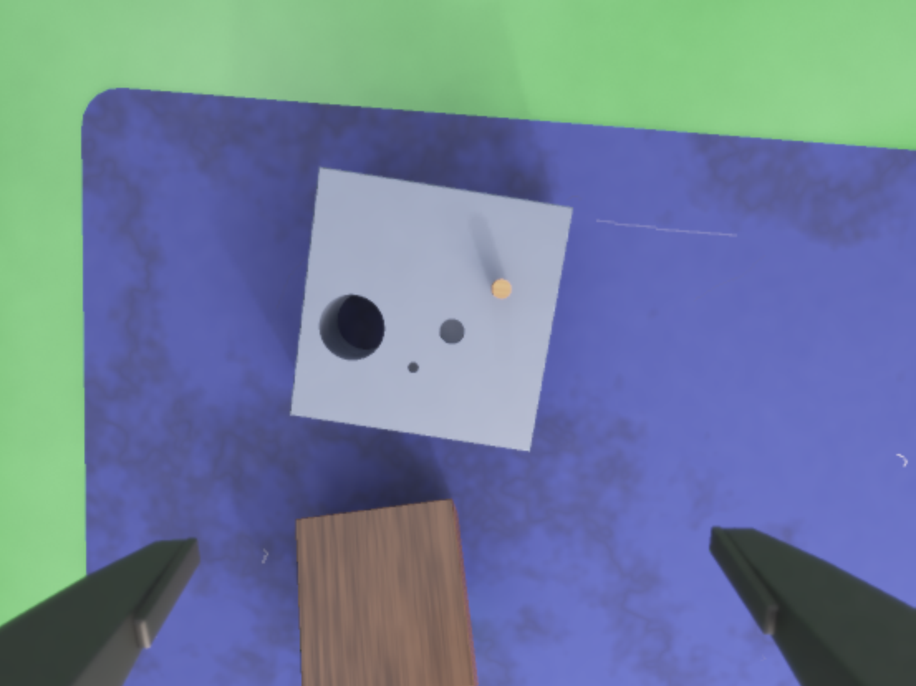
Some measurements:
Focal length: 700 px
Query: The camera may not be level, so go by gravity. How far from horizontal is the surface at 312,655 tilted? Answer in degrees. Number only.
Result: 30
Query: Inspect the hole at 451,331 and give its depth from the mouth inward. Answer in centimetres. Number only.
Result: 0.7
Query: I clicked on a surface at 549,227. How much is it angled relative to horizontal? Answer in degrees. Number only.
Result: 0
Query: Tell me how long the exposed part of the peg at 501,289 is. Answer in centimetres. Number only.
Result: 1.2
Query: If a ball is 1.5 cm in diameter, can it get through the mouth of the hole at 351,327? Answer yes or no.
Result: yes
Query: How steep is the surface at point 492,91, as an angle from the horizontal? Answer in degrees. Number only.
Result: 0
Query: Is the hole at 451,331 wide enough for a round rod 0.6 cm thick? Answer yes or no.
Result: yes
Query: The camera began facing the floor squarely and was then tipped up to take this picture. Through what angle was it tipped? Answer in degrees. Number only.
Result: 5
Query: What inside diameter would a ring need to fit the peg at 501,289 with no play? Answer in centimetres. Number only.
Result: 0.7
